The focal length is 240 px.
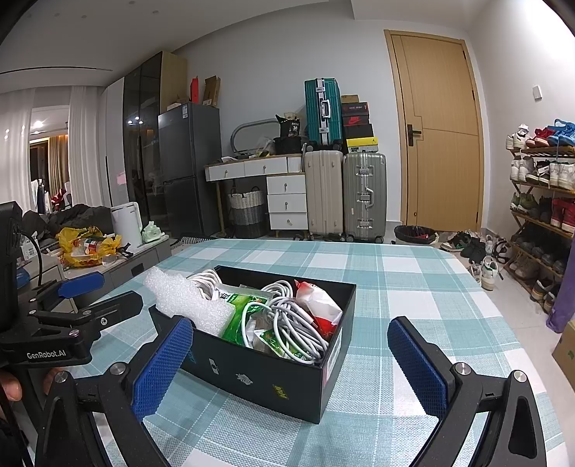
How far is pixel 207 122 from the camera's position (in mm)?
2239

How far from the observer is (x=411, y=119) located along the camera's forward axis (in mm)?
1877

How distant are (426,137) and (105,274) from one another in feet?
8.56

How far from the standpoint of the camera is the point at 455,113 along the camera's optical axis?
1693 millimetres

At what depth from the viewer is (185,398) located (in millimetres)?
169

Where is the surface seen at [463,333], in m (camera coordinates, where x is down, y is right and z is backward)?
(0.120, 0.222, -0.217)

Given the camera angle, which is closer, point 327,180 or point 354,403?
point 354,403

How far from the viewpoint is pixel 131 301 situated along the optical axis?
0.14m

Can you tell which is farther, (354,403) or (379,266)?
(379,266)

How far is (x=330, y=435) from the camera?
13.2cm

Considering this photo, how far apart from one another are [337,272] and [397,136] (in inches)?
81.96

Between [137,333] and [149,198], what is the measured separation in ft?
9.23

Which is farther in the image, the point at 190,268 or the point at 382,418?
the point at 190,268

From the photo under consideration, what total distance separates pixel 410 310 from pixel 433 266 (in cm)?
17.7

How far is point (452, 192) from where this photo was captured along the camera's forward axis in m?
1.94

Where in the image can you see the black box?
(279, 356)

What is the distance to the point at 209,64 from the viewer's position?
225.2 centimetres

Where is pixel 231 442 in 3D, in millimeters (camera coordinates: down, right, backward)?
(162, -45, -128)
